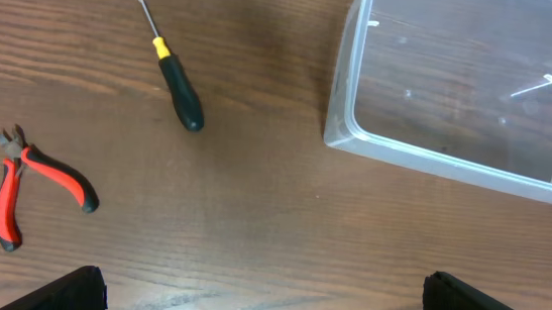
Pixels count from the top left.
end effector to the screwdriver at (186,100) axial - 0.241 m.
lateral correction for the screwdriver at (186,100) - Left.
